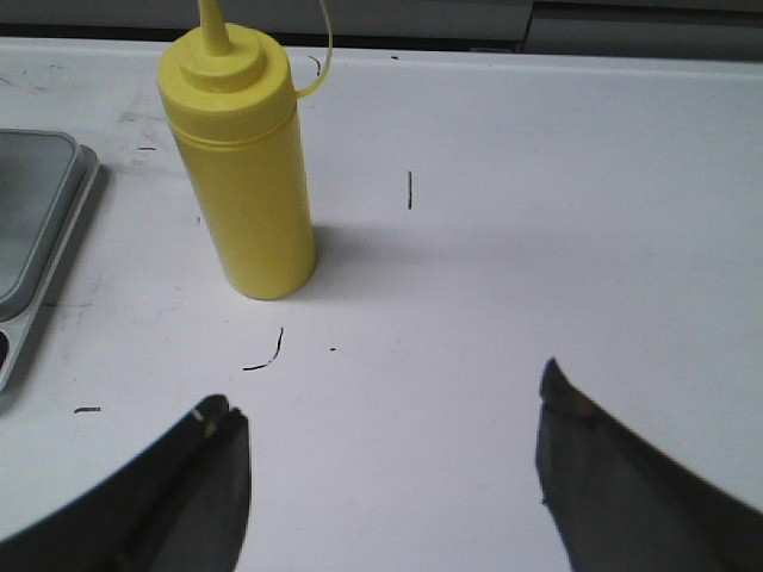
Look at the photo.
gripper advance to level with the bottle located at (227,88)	17.2 centimetres
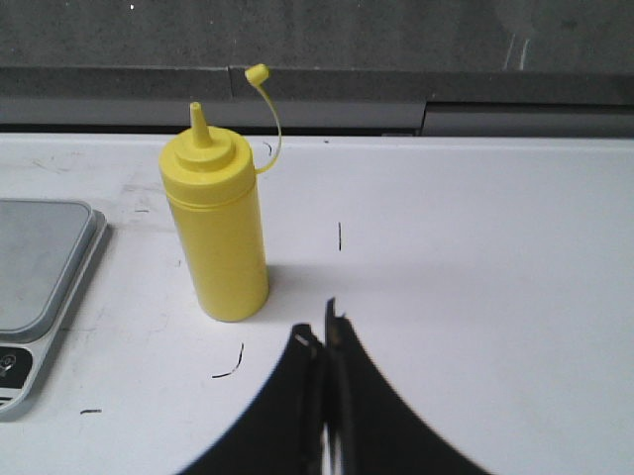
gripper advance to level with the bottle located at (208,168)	19.9 centimetres
